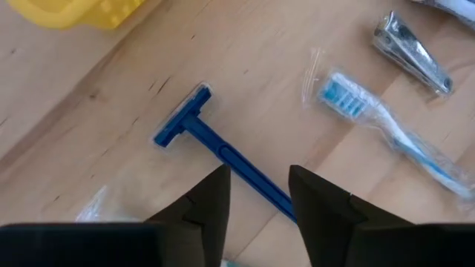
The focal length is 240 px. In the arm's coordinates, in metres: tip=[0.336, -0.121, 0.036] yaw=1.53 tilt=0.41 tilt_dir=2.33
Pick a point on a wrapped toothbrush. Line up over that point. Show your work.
Wrapped toothbrush: at (386, 127)
Where the gripper would land: (242, 166)
Offset right in the image ≈ 0.106 m
Offset up in the image ≈ 0.021 m
Image right, in the arm's axes = (cos(yaw), sin(yaw)) = (cos(1.53), sin(1.53)) = (0.041, 0.999)
Image up, in the arm's axes = (-sin(yaw), cos(yaw)) = (-0.999, 0.041)
Move = offset right * image right + offset up * image up = 0.106 * (0.041, 0.999) + 0.021 * (-0.999, 0.041) = (-0.017, 0.107) m
New position = tip + move = (0.336, -0.121) + (-0.017, 0.107) = (0.319, -0.014) m
Length of the move = sqrt((-0.017)^2 + 0.107^2) = 0.108 m
Lined up already (within 0.02 m)? 0.108 >= 0.02, so no
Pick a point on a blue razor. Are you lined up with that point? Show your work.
Blue razor: at (222, 151)
Where the gripper would land: (242, 166)
Offset right in the image ≈ -0.011 m
Offset up in the image ≈ 0.009 m
Image right, in the arm's axes = (cos(yaw), sin(yaw)) = (cos(1.53), sin(1.53)) = (0.041, 0.999)
Image up, in the arm's axes = (-sin(yaw), cos(yaw)) = (-0.999, 0.041)
Move = offset right * image right + offset up * image up = -0.011 * (0.041, 0.999) + 0.009 * (-0.999, 0.041) = (-0.009, -0.011) m
New position = tip + move = (0.336, -0.121) + (-0.009, -0.011) = (0.327, -0.132) m
Length of the move = sqrt((-0.009)^2 + (-0.011)^2) = 0.014 m
Lined up (within 0.02 m)? 0.014 < 0.02, so yes
